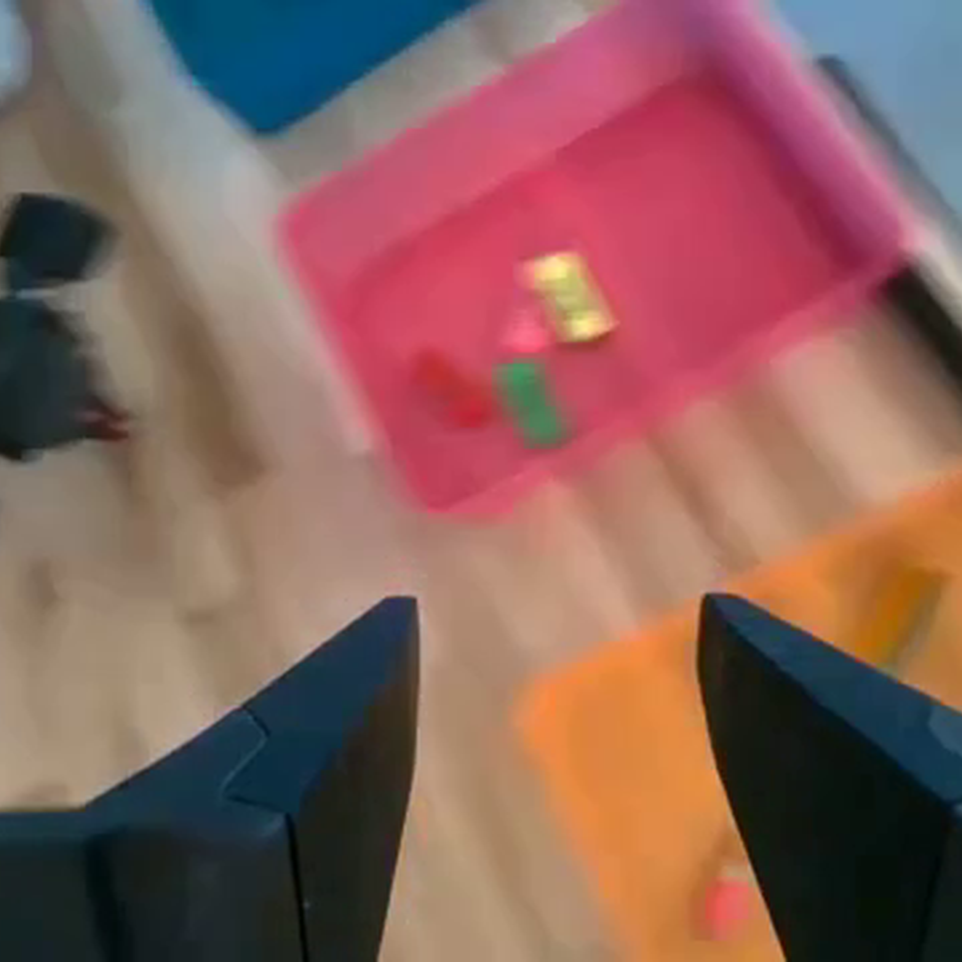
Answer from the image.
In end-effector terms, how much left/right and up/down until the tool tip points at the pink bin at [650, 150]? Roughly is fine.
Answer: The horizontal and vertical correction to target the pink bin at [650, 150] is 8 cm to the right and 6 cm up.
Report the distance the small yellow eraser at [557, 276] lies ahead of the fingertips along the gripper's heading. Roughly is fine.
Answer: Only counting the approach direction, the small yellow eraser at [557, 276] is forward of the fingertip plane by 37 cm.
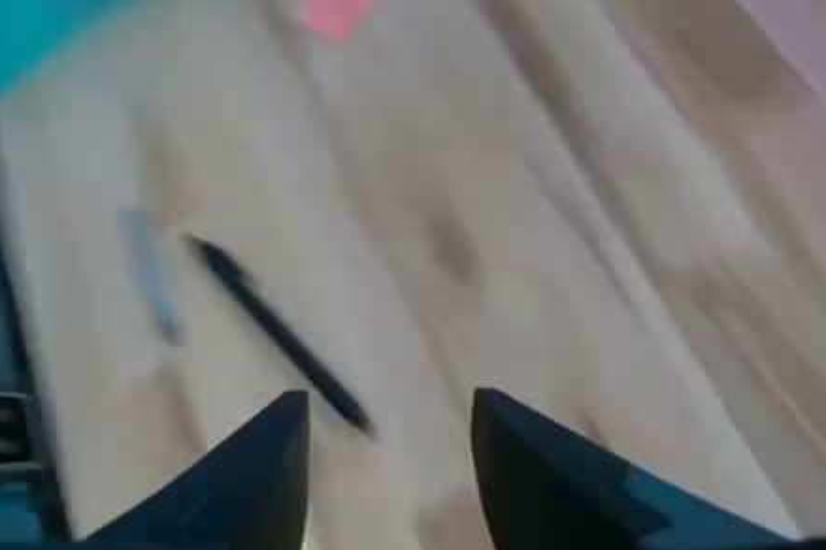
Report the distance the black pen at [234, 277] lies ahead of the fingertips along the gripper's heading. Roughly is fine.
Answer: Only counting the approach direction, the black pen at [234, 277] is forward of the fingertip plane by 21 cm.
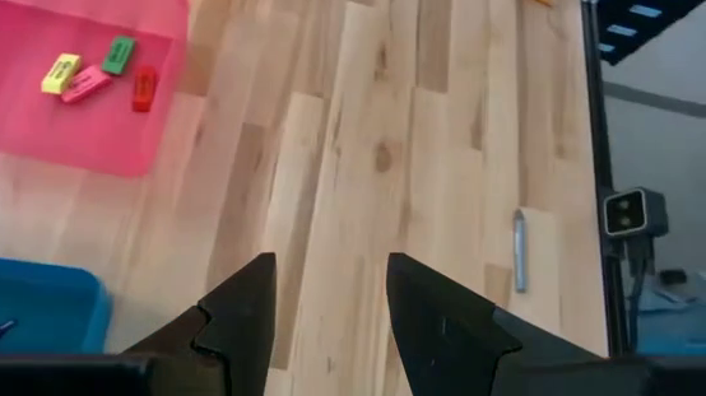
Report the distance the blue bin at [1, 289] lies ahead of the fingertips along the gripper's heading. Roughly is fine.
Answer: Only counting the approach direction, the blue bin at [1, 289] is forward of the fingertip plane by 21 cm.
